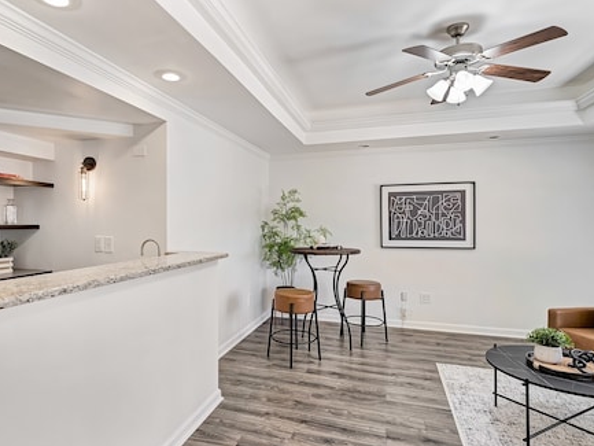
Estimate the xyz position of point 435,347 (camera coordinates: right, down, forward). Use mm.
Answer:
(1454, 1338, 4235)

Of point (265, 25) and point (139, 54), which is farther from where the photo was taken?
point (265, 25)

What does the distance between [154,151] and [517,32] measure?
9.07 ft

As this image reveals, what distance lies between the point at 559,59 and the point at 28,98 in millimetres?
4058

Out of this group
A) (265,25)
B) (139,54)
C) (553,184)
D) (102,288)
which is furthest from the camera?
(553,184)

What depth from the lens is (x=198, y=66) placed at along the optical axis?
2.29m

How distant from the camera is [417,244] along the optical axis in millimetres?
4961

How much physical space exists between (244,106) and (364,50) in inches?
39.6

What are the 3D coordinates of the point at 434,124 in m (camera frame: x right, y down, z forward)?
(1.48, -1.08, 4.37)

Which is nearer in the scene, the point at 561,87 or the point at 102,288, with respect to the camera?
the point at 102,288

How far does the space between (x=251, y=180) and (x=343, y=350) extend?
90.7 inches

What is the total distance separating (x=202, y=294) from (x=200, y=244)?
993 mm

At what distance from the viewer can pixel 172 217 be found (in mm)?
3034

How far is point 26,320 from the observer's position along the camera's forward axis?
1.25 metres

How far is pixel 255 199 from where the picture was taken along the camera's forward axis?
4998 millimetres

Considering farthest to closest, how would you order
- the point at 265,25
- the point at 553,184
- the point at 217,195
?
1. the point at 553,184
2. the point at 217,195
3. the point at 265,25

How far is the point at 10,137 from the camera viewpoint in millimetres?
3014

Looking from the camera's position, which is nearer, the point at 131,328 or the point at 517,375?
the point at 131,328

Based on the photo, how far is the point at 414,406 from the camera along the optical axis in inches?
112

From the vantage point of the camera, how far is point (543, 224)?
15.4 ft

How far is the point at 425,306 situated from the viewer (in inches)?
196

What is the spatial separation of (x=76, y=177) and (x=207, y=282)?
67.9 inches

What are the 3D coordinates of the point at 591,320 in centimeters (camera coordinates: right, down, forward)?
(248, 83, 351)
